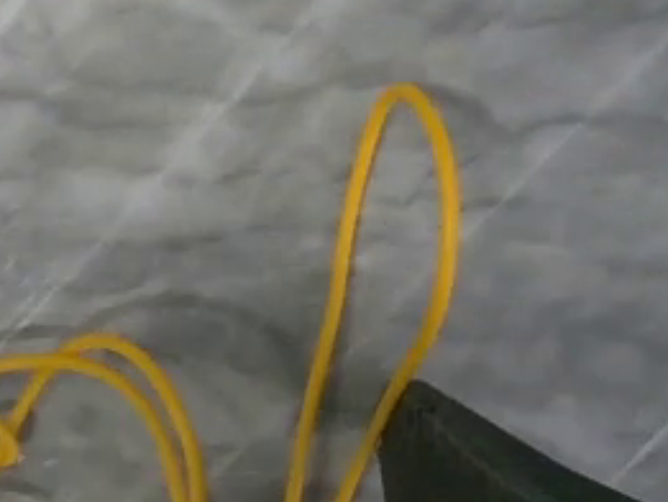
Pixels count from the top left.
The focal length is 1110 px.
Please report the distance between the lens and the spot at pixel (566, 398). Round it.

Roughly 6 inches from the viewpoint.

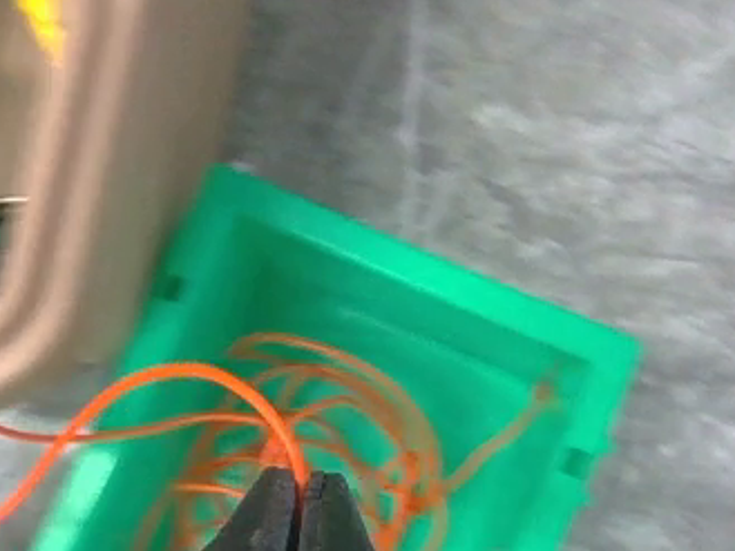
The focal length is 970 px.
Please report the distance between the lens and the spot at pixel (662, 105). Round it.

Roughly 13 inches from the viewpoint.

